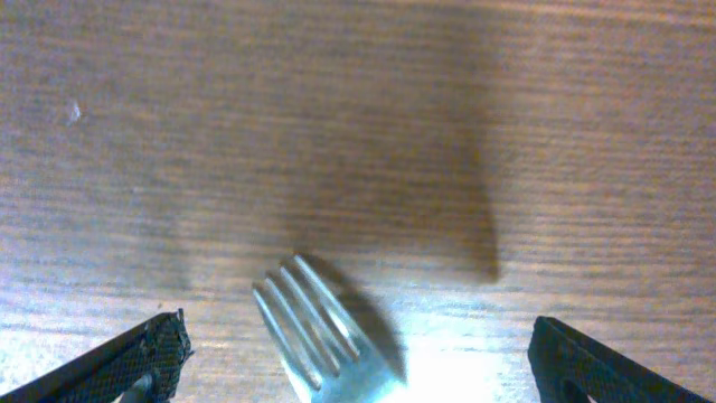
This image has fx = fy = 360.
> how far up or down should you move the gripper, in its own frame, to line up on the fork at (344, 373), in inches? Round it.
down 1
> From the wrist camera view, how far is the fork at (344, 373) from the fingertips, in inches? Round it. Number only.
1
